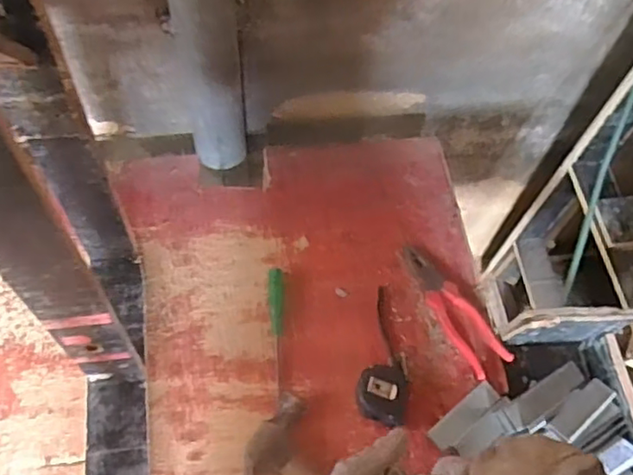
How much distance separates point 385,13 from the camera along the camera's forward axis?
2.635 ft

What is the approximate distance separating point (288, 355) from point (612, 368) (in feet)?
1.325

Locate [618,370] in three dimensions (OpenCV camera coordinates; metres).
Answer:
(0.372, 0.164, 0.774)

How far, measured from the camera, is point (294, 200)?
881mm

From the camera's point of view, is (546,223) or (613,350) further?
(546,223)

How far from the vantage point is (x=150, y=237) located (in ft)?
2.728

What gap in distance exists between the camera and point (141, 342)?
2.484 ft

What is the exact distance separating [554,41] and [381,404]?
1.867 feet

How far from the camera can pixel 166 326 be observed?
2.551 ft

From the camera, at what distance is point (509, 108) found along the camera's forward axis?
1.029 m

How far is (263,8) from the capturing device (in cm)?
76.0

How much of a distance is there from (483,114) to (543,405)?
49.1 cm

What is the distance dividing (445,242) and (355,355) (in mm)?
202

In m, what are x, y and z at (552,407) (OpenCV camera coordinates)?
(0.286, 0.206, 0.759)

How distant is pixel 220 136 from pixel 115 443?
415 mm

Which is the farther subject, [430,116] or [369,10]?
[430,116]

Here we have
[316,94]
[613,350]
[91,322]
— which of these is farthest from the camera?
[316,94]

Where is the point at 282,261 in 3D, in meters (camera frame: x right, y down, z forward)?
(-0.046, 0.032, 0.831)

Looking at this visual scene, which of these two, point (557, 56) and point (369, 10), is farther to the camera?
point (557, 56)

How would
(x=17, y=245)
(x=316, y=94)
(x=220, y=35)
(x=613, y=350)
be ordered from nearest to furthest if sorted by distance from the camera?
1. (x=17, y=245)
2. (x=220, y=35)
3. (x=613, y=350)
4. (x=316, y=94)

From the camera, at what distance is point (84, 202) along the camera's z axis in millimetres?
677

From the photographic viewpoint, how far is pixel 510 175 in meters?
1.210

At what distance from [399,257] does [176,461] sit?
15.15 inches
